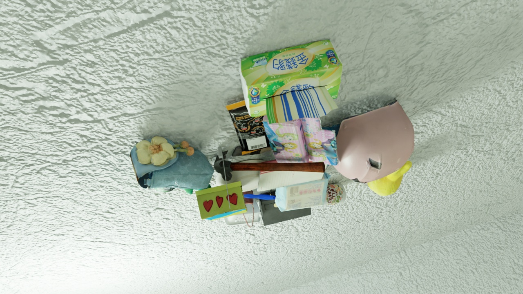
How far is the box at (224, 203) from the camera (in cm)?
102.2
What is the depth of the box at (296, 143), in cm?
89.9
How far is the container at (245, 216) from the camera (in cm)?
127.1
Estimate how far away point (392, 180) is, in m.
1.265
